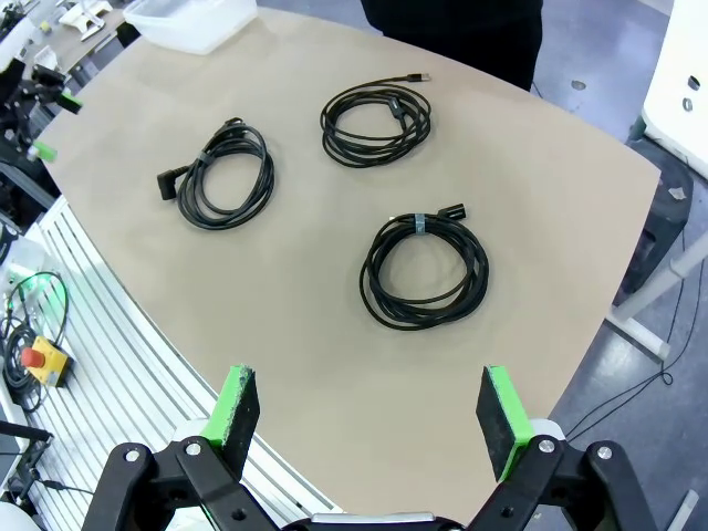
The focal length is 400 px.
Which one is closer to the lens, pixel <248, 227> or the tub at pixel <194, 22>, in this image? That would be pixel <248, 227>.
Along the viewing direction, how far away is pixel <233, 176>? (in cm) Pixel <233, 176> sits about 55.2 centimetres away.
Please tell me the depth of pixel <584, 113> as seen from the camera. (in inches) Estimated at 62.0 inches.
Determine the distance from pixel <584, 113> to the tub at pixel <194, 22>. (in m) The distance is about 1.717 metres.
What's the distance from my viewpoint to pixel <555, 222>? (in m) 0.443 metres or so.
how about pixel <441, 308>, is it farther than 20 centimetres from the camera yes
